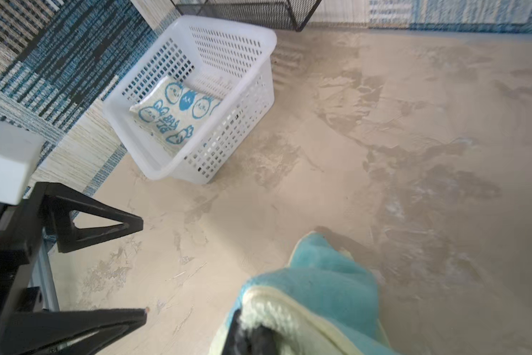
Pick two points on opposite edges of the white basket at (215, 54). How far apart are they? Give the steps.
Physical span ≈ 26.5 cm
Edges: (137, 164), (252, 25)
Apparent span = √((252 - 137)² + (164 - 25)²) = 180 px
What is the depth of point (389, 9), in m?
0.386
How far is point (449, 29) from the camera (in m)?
0.352
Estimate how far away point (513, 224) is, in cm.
21.8
